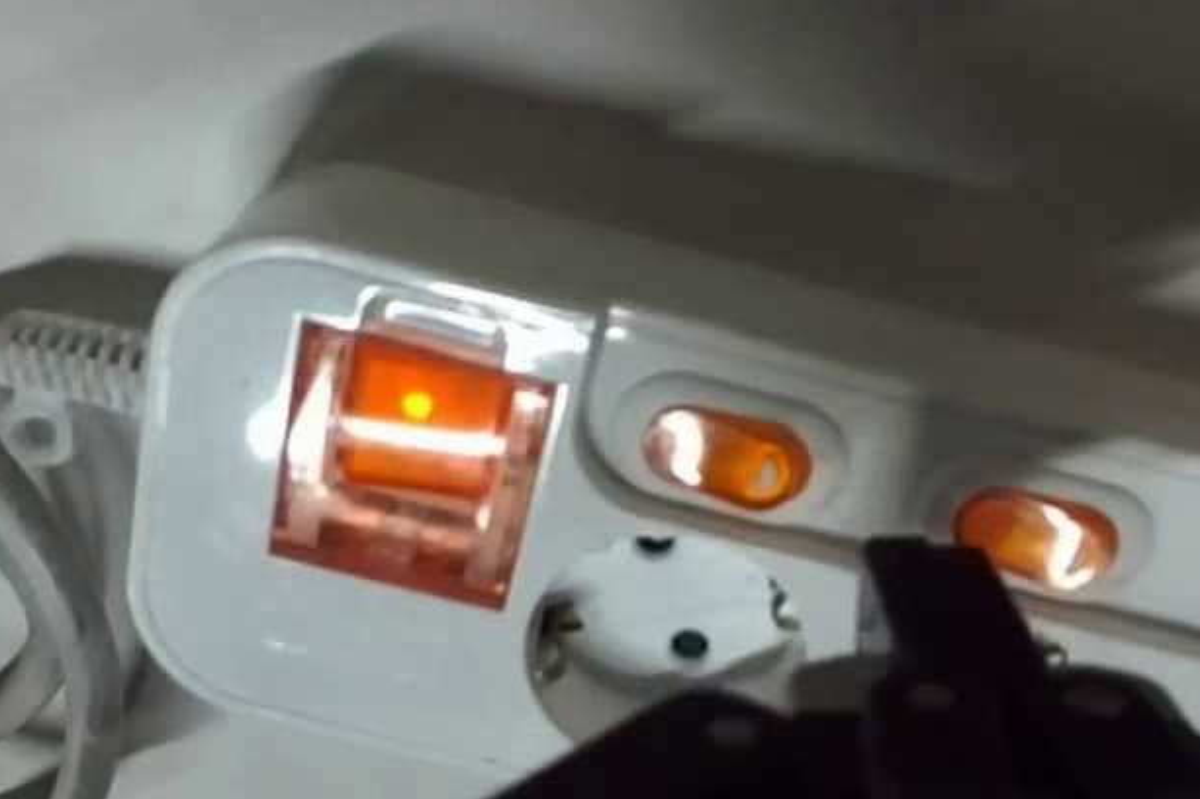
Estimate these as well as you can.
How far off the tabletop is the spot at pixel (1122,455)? It's 3.5 centimetres up.
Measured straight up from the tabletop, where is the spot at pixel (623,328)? It's 3.7 centimetres up.
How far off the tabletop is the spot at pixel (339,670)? Its height is 4.1 centimetres.
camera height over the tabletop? It's 20.2 centimetres up.
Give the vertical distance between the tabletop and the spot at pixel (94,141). Its height is 0.0 centimetres.
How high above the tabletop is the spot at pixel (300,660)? Its height is 4.1 centimetres.
